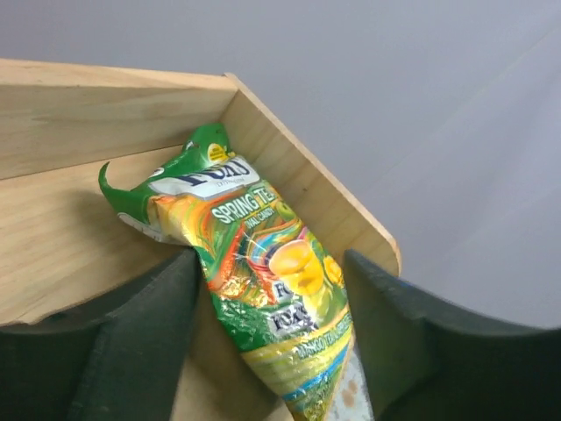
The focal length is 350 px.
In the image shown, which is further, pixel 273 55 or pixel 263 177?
pixel 273 55

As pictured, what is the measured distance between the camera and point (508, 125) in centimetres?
70.9

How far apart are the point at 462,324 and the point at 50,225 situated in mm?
158

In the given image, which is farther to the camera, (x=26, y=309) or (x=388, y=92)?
(x=388, y=92)

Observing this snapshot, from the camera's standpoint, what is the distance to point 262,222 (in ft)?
0.64

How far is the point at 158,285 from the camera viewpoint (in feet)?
0.32

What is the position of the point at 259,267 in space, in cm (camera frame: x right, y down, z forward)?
(-0.7, 2.6, 16.7)

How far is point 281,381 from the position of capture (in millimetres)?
136

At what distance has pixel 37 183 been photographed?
157 millimetres

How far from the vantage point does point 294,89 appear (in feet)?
1.59

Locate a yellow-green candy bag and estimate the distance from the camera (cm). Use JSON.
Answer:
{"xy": [263, 290], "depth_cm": 15.7}

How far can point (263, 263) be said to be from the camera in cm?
17.1

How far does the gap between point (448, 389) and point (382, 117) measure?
68.4 cm

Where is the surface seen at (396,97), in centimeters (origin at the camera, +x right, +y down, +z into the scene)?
(23.3, -22.0, 64.9)

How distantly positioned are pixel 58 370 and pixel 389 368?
74mm

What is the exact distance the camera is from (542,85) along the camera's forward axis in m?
0.67

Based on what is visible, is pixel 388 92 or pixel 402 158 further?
pixel 402 158

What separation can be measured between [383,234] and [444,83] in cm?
60.5
